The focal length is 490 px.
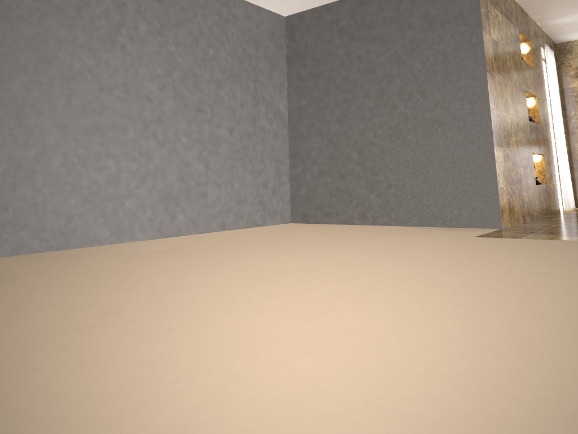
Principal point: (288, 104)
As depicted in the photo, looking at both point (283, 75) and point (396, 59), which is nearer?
point (396, 59)

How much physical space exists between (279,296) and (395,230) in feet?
9.10

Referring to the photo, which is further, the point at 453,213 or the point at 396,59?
the point at 396,59

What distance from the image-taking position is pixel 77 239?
3.65m

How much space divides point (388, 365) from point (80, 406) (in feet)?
2.13

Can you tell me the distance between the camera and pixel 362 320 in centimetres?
148

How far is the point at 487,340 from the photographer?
1260 millimetres

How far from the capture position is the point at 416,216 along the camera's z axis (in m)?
4.71

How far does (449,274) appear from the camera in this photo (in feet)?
7.14

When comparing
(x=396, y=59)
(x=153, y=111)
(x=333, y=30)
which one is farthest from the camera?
(x=333, y=30)

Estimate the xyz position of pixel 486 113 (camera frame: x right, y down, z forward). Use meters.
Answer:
(1.79, 0.08, 4.41)

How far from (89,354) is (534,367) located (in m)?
1.06

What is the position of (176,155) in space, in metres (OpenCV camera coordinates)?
(-1.03, 0.47, 4.48)

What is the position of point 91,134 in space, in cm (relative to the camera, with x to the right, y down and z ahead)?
(-156, 23, 385)

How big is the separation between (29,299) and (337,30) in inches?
168

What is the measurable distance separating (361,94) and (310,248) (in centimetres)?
234

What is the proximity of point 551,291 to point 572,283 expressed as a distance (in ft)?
0.64

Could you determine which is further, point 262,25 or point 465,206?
point 262,25

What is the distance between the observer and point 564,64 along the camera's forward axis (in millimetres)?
7493

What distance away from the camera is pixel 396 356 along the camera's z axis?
1159 mm

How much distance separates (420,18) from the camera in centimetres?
492

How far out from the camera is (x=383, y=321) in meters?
1.47

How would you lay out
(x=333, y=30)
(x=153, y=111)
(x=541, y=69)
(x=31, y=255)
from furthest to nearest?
(x=541, y=69) → (x=333, y=30) → (x=153, y=111) → (x=31, y=255)
